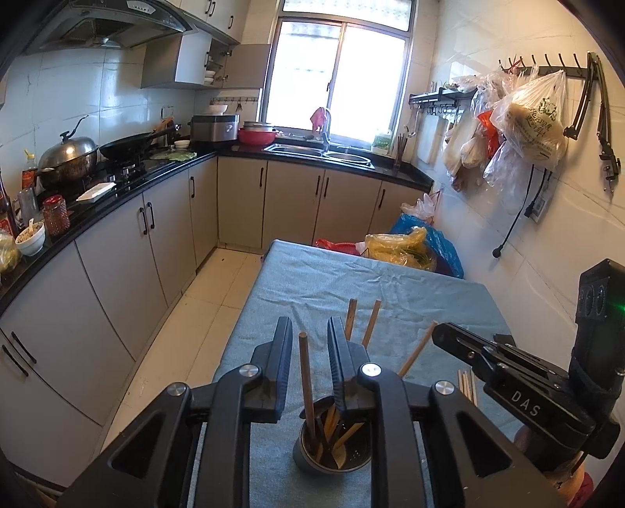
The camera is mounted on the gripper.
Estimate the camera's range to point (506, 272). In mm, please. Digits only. 655
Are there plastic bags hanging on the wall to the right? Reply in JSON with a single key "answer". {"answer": "yes"}
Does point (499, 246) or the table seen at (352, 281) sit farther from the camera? point (499, 246)
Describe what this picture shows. A kitchen seen past dark gripper jaws, with a cup of wooden-handled utensils on a cloth-covered table, grey cabinets, a stove and a window over the sink.
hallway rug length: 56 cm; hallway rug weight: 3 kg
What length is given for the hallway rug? The hallway rug's length is given as 56 cm.
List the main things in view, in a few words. Window, sink, stove, pots, cabinets, plastic bags, table, utensil cup, gripper
